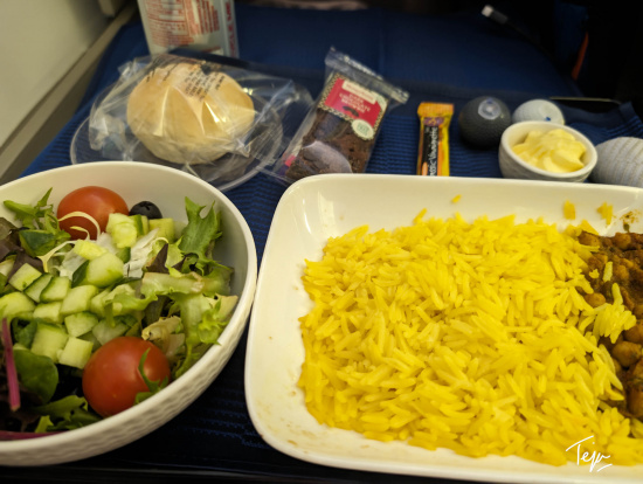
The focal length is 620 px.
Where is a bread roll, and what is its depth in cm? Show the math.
Pixel: (189, 113)
Edges: (128, 106), (253, 121)
Span in the image = √((253 − 128)² + (121 − 106)²) = 126 px
Real span ≈ 7.5 cm
Distance from the camera = focal length × real span ÷ span in the image = 620 × 7.5 ÷ 126 = 36.9 cm
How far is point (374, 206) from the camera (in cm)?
35.3
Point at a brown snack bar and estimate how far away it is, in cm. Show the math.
Pixel: (340, 122)
Edges: (292, 181), (374, 74)
Span in the image = √((374 − 292)² + (181 − 74)²) = 135 px
Real span ≈ 8.6 cm
Distance from the camera = focal length × real span ÷ span in the image = 620 × 8.6 ÷ 135 = 39.5 cm
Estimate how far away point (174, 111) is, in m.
0.361
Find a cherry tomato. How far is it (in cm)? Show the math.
Pixel: (122, 373)
Edges: (87, 400), (157, 347)
Span in the image = √((157 − 87)² + (400 − 347)²) = 88 px
Real span ≈ 3.5 cm
Distance from the camera = focal length × real span ÷ span in the image = 620 × 3.5 ÷ 88 = 24.7 cm
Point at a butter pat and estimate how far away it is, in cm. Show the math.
Pixel: (551, 151)
Edges: (513, 146), (581, 156)
Span in the image = √((581 − 513)² + (156 − 146)²) = 69 px
Real span ≈ 4.1 cm
Distance from the camera = focal length × real span ÷ span in the image = 620 × 4.1 ÷ 69 = 36.8 cm
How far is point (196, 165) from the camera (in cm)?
38.0
